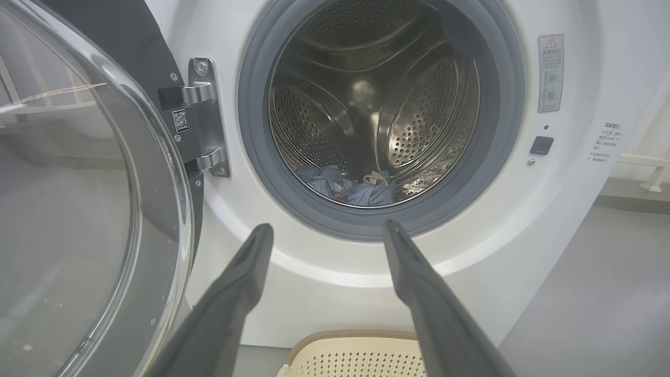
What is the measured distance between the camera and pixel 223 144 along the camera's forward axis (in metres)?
0.321

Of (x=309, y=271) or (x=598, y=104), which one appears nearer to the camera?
(x=598, y=104)

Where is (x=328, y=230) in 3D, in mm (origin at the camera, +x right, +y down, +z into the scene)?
(-12, 50, 413)

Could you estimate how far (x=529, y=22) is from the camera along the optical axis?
24.7 centimetres

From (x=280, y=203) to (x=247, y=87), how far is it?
16.5 centimetres

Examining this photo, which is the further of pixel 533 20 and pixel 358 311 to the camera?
pixel 358 311

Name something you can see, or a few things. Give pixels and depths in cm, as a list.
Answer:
- washing machine (570,219): 32.9 cm
- cream basket (356,354): 48.9 cm

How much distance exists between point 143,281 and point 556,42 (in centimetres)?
47.6

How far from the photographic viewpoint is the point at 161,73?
0.719 ft

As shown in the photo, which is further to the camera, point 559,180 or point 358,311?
point 358,311

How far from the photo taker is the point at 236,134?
328 mm

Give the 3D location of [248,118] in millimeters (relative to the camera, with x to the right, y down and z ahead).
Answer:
(-111, -105, 323)

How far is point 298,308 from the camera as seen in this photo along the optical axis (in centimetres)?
49.0

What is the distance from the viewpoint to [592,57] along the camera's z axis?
25.0cm

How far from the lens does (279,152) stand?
0.362 metres

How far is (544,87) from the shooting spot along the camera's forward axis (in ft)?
0.897

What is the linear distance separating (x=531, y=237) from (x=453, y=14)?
310 millimetres

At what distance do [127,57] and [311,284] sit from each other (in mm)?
391
